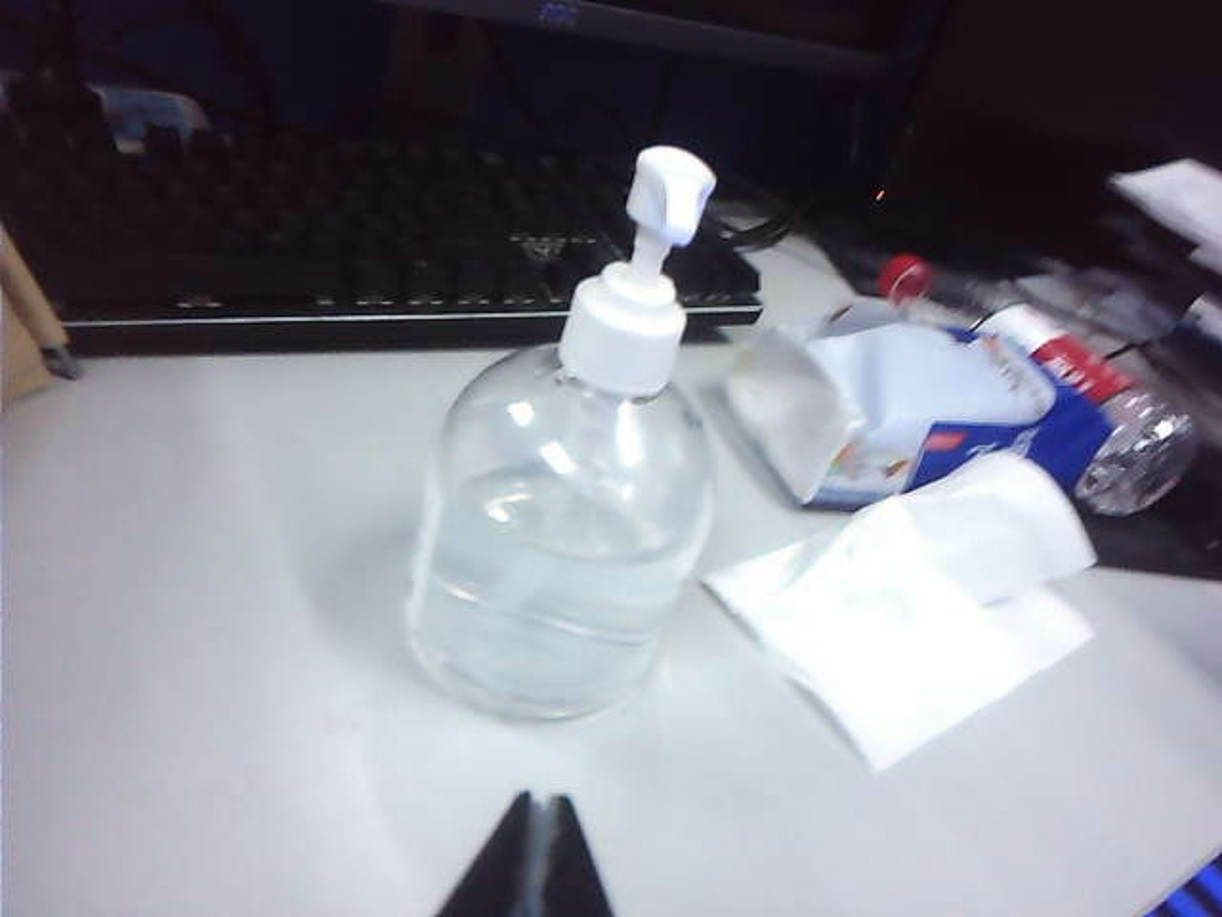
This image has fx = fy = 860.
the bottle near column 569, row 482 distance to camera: 22.2 centimetres.
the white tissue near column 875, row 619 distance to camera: 35.0 centimetres.
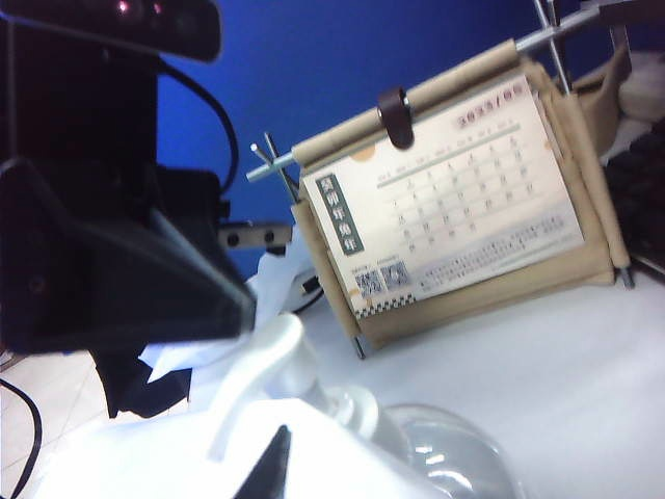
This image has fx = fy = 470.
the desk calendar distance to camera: 31.1 centimetres.
